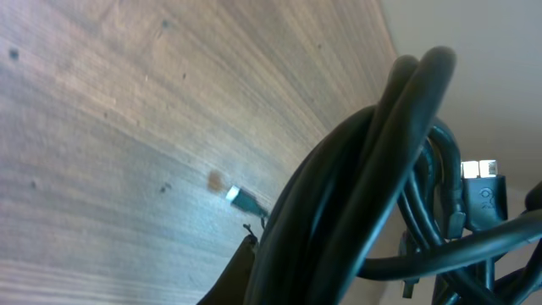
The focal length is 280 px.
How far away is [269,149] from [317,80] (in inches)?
4.95

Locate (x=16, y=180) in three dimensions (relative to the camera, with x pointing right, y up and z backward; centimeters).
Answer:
(-18.1, -2.0, -19.3)

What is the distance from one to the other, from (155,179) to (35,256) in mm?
104

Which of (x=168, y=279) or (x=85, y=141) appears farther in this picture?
(x=168, y=279)

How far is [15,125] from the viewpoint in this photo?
18.6 centimetres

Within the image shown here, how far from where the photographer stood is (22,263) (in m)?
0.206

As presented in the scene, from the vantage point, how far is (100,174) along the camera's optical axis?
0.228 metres

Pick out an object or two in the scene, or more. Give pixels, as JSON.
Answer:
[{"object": "cords", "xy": [364, 195]}]

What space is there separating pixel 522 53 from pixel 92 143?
1.925ft

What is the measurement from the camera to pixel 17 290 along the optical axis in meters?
0.208

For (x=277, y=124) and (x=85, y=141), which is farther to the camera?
(x=277, y=124)

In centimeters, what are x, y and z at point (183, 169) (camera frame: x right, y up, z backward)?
(-9.0, -1.6, -28.0)

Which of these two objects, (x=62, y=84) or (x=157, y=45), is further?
(x=157, y=45)

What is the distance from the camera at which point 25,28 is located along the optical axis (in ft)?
0.587

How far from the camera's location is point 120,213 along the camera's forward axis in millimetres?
247

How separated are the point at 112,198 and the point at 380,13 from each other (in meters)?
0.490

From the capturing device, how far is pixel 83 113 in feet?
0.693

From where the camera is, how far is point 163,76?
0.246 metres
